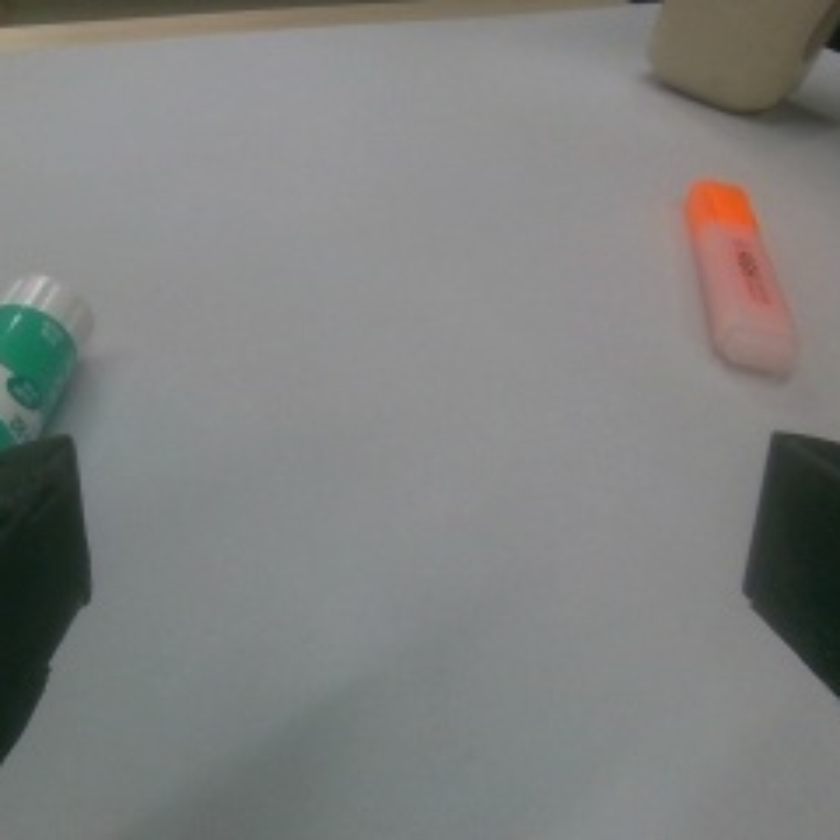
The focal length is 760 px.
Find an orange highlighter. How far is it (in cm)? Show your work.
Pixel: (743, 278)
Endpoints: (701, 287), (773, 271)
Apparent size = sqrt((773 - 701)**2 + (287 - 271)**2) = 74 px
Physical size ~ 2.6 cm
Depth = focal length * physical size / apparent size = 760 * 2.6 / 74 = 26.7 cm
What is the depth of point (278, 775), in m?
0.141
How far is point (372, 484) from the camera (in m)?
0.195
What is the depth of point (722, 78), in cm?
41.7
